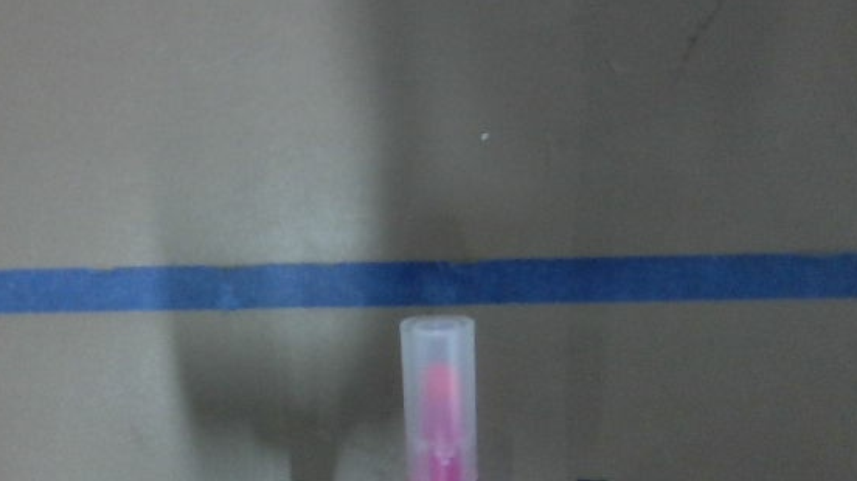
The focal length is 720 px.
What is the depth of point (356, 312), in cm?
16.1
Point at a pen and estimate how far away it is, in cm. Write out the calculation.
Position in the image: (438, 343)
Edges: (408, 474), (475, 473)
Size in pixels = sqrt((475 - 408)**2 + (474 - 473)**2) = 67 px
Physical size ~ 1.5 cm
Depth = focal length * physical size / size in pixels = 720 * 1.5 / 67 = 16.1 cm
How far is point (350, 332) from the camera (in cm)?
16.2
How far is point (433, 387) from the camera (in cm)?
15.4
